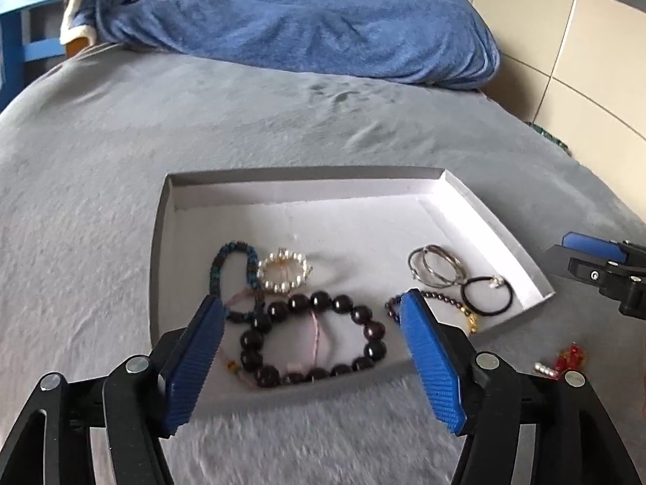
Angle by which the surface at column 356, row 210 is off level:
3 deg
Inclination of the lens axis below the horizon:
41 deg
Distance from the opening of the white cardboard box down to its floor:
0.032 meters
